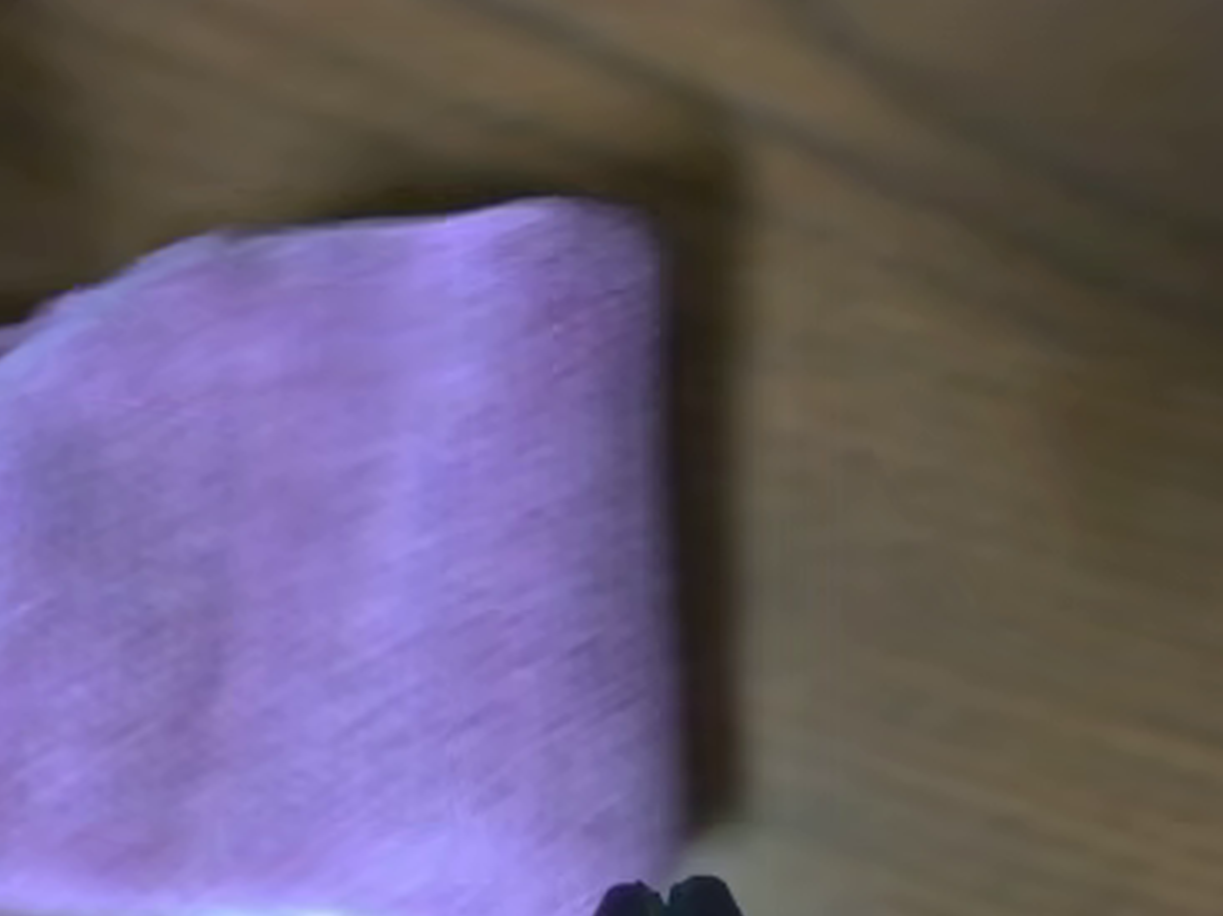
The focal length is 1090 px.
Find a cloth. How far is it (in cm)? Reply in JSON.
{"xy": [204, 581], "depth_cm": 18.1}
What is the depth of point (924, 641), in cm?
19.4
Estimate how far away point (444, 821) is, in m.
0.174
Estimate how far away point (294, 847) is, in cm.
17.8
